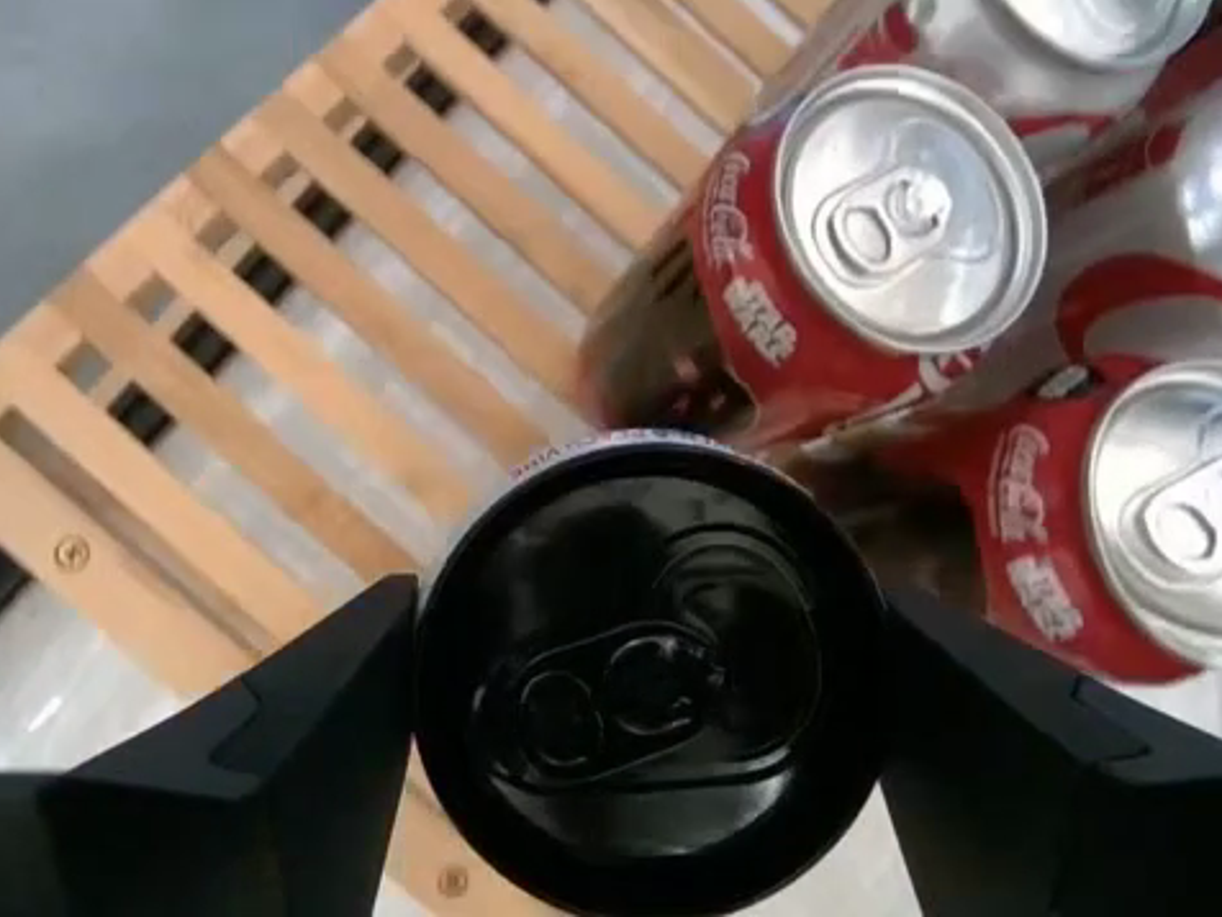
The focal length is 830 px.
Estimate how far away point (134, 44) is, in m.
1.169
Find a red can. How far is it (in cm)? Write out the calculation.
Pixel: (1135, 481)
Edge pixels: (1066, 370), (1201, 669)
Span in the image = sqrt((1201 - 1066)**2 + (669 - 370)**2) = 328 px
True span ~ 5.8 cm
Depth = focal length * true span / span in the image = 830 * 5.8 / 328 = 14.7 cm
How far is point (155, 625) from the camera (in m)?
0.226
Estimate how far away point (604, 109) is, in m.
0.268
